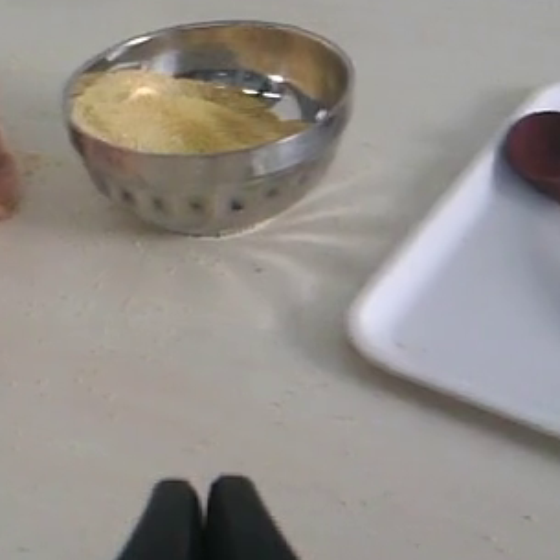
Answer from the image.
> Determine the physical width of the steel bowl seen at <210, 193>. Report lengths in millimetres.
Best guess: 124 millimetres.
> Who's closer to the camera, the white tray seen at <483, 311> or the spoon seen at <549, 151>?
The white tray is in front.
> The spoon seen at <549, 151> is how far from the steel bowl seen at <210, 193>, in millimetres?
Around 180 millimetres, point to point.
